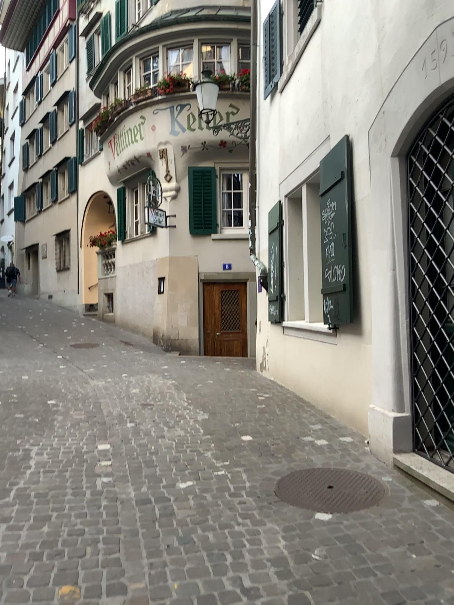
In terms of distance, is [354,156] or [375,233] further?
[354,156]

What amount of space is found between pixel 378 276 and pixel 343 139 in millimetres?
1435

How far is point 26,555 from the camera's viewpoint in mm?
2445

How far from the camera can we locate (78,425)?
185 inches

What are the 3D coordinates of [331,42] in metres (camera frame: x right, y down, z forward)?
(1.01, -2.44, 4.83)

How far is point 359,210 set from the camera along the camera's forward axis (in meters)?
4.24

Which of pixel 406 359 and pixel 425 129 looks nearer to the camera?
pixel 425 129

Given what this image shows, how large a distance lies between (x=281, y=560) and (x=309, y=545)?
21 cm

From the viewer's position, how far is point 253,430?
180 inches

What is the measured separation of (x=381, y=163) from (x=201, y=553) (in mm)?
2935

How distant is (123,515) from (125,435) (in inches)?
61.2

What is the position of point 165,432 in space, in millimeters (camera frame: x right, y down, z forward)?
(-544, 1228, 4516)

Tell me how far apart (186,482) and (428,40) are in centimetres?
322

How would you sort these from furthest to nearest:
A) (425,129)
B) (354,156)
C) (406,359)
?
(354,156) > (406,359) > (425,129)

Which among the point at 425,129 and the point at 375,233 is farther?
the point at 375,233

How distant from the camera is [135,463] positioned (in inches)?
148

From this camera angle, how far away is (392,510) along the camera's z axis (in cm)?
293

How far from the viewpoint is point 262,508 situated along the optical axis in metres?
3.01

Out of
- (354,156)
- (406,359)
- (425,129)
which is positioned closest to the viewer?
(425,129)

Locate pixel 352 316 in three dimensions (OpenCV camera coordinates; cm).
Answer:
(121, 20, 480)

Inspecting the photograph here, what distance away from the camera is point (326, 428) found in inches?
180

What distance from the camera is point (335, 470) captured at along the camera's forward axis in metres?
3.58

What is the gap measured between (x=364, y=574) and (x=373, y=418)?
1682 mm
